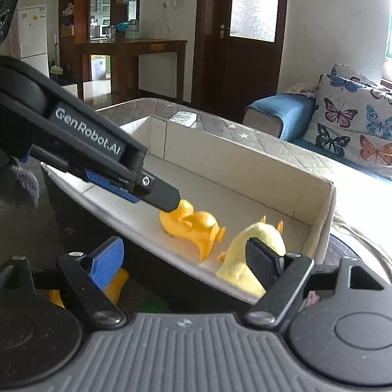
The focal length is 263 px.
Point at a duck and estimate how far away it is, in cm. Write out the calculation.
Position in the image: (195, 225)
Edge pixels: (180, 238), (203, 211)
Apparent size = sqrt((203 - 180)^2 + (238 - 211)^2) = 35 px
Real size ≈ 3.6 cm
Distance from the camera = focal length * real size / apparent size = 263 * 3.6 / 35 = 27.1 cm
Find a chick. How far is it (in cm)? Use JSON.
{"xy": [236, 262], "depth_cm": 18.8}
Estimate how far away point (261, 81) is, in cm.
211.0
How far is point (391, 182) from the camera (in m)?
1.043
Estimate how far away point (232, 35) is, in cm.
215.2
